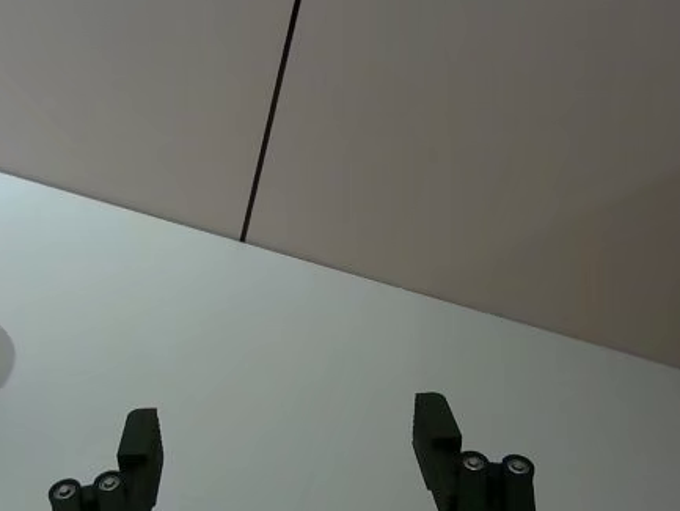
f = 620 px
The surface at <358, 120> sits 44.5cm from the camera.
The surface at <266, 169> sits 47.5cm from the camera.
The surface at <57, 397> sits 33.5cm from the camera.
